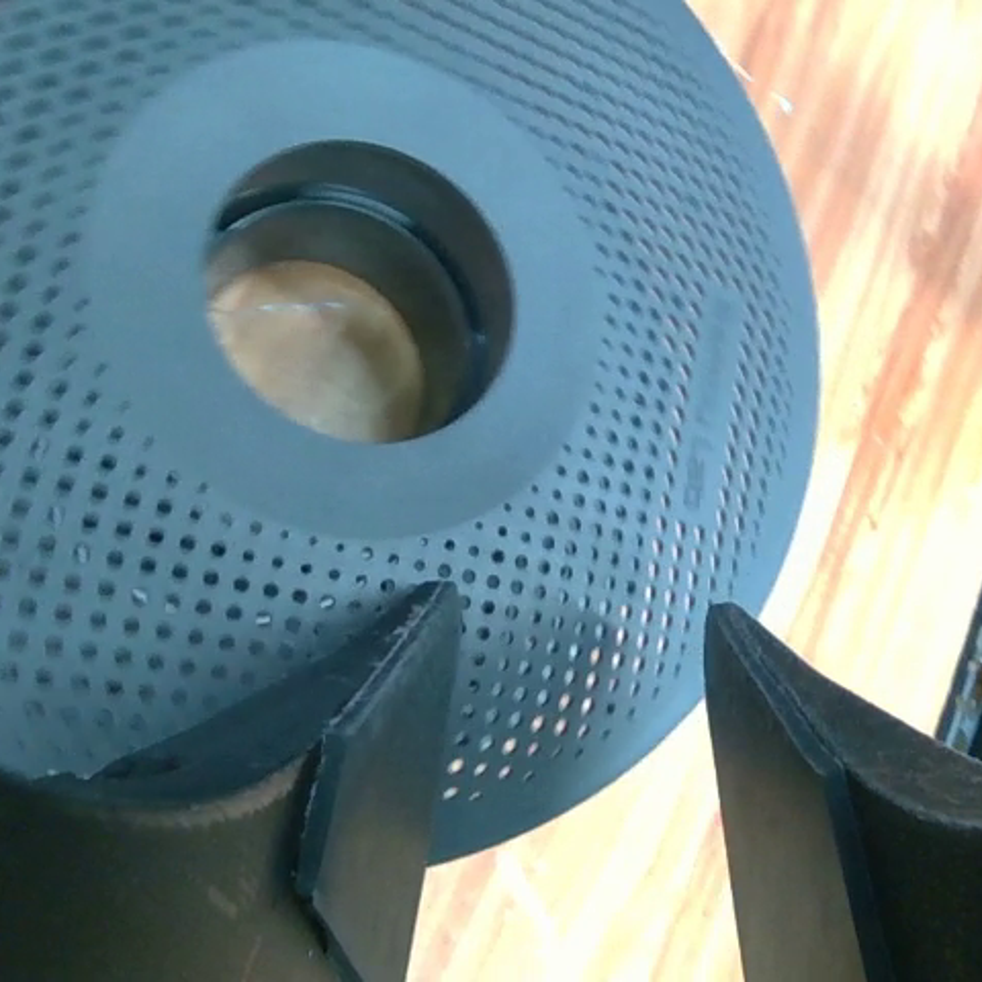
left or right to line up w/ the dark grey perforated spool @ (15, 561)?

left

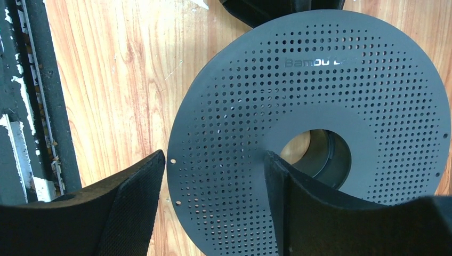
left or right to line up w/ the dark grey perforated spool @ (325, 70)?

right

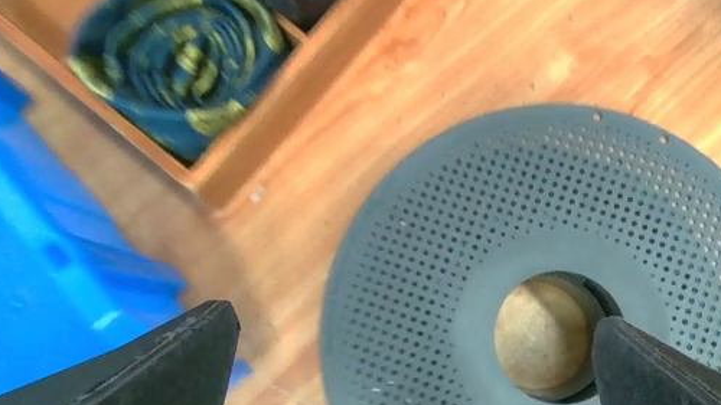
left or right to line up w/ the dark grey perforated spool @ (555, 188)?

right

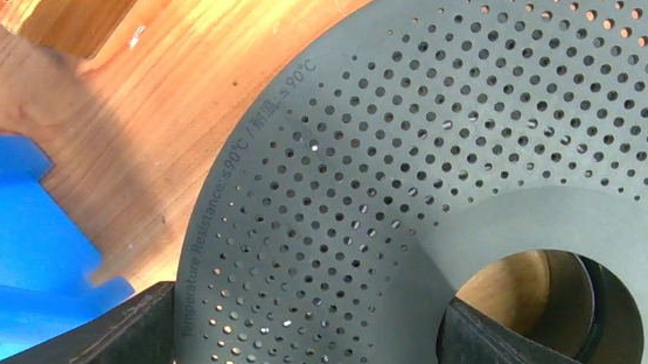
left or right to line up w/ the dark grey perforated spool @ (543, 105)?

right

